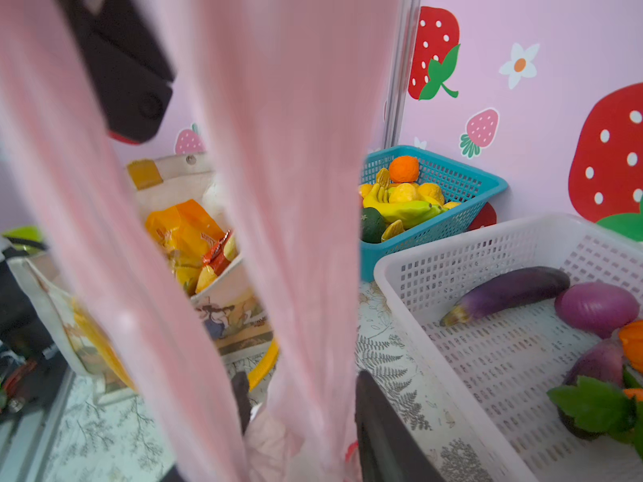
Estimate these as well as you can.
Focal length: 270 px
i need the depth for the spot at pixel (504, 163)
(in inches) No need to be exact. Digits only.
21
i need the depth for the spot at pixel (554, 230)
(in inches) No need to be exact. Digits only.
18
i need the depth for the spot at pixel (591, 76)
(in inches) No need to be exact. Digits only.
16
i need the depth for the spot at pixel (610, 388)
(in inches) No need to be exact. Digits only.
11
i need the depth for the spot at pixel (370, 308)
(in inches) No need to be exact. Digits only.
17
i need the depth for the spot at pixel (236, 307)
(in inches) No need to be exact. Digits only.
12
